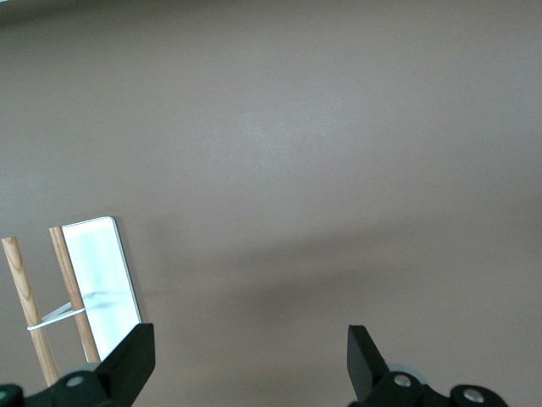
Q1. What's the distance to pixel (236,155) from the camera position?
A1. Roughly 20.1 inches

Q2. What's the distance to pixel (87,192) from the camera position?
A2. Roughly 20.9 inches

Q3. What's the distance to pixel (107,206) from the camera position?
A3. Roughly 20.9 inches

Q4. What's the distance to pixel (485,210) from the camera position?
A4. Roughly 19.6 inches

Q5. What's the distance to pixel (340,89) from the camera position?
A5. Roughly 19.4 inches

Q6. What's the distance to pixel (401,233) from the camera position?
A6. Roughly 20.0 inches

Q7. Depth to pixel (56,299), please.
A7. Roughly 21.8 inches

